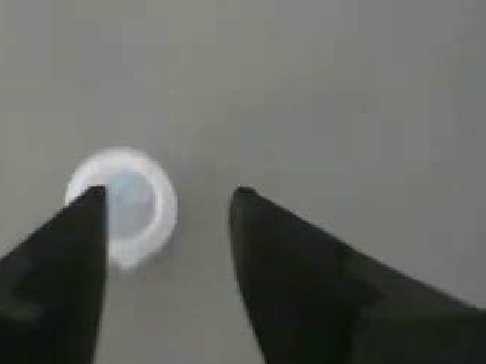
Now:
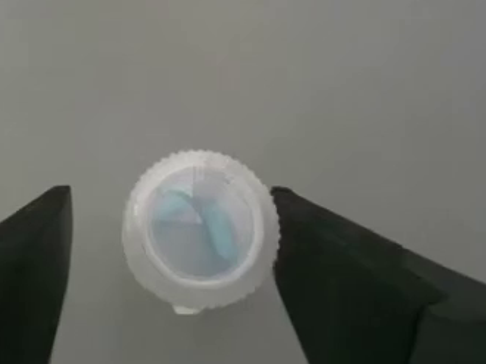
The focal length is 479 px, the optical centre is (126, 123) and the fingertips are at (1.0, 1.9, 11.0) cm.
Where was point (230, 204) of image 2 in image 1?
[137, 180]
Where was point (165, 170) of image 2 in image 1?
[93, 164]
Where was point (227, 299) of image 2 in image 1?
[149, 249]
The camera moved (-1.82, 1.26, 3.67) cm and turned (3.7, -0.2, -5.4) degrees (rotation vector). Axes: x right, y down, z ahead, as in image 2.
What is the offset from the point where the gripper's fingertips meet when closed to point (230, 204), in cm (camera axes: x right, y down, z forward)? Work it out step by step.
Match in image 1: (137, 180)
Lens distortion: small
With the camera's turn undone = (137, 180) rotated by (-3.7, 0.2, 5.4) degrees = (132, 212)
Disparity in x = 132 - 230 = -98 px
Pixels from centre = 132 - 126 = 6 px
Depth = (focal length * move right - pixels from centre * move ahead) / disparity = (479 * (-1.82) - 6 * 3.67) / (-98) = (-871.78 - 22.02) / (-98) = -893.8 / (-98) = 9.1 cm
Right of the camera = (x - centre x) * depth / focal length = (230 - 126) * 9.1 / 479 = 2.0 cm
Down from the camera = (y - centre y) * depth / focal length = (204 - 123) * 9.1 / 479 = 1.5 cm
Offset = (right, down, depth) - fingertips = (2.0, 1.5, 9.1) - (1.0, 1.9, 11.0) = (1.0, -0.4, -1.9) cm
Between the fingers? yes
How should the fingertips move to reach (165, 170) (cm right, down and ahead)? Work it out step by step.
Match in image 1: (93, 164)
Lens distortion: small
With the camera's turn undone = (93, 164) rotated by (-3.7, 0.2, 5.4) degrees = (89, 192)
Disparity in x = 89 - 165 = -76 px
Pixels from centre = 89 - 126 = -37 px
Depth = (focal length * move right - pixels from centre * move ahead) / disparity = (479 * (-1.82) - (-37) * 3.67) / (-76) = (-871.78 - (-135.79)) / (-76) = -735.99 / (-76) = 9.7 cm
Right of the camera = (x - centre x) * depth / focal length = (165 - 126) * 9.7 / 479 = 0.8 cm
Down from the camera = (y - centre y) * depth / focal length = (170 - 123) * 9.7 / 479 = 1.0 cm
Offset = (right, down, depth) - fingertips = (0.8, 1.0, 9.7) - (1.0, 1.9, 11.0) = (-0.2, -0.9, -1.3) cm
Between the fingers? maybe
